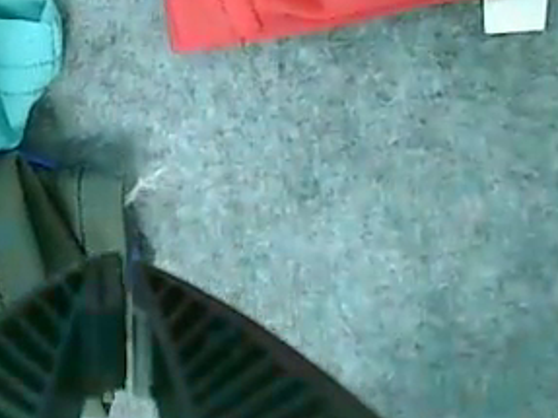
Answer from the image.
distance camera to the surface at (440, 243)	24.0 centimetres
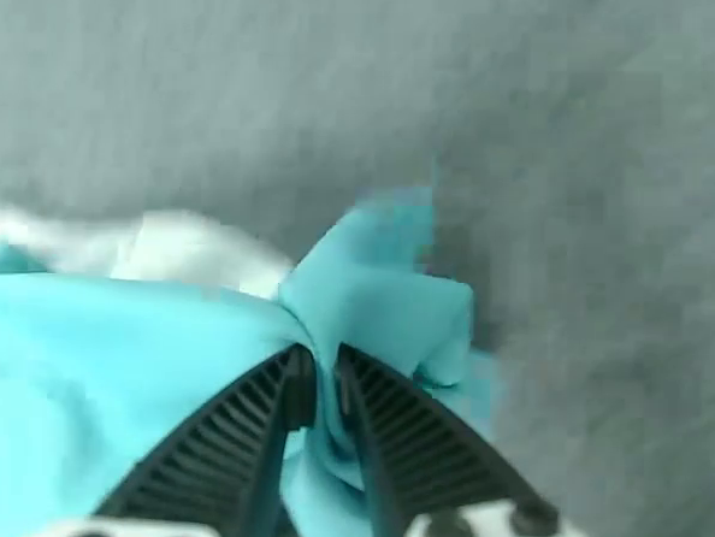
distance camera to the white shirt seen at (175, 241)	27.8 centimetres
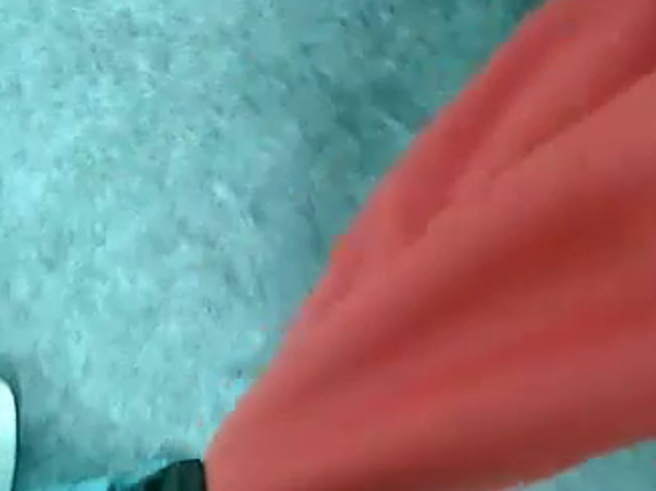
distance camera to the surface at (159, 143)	24.8 centimetres
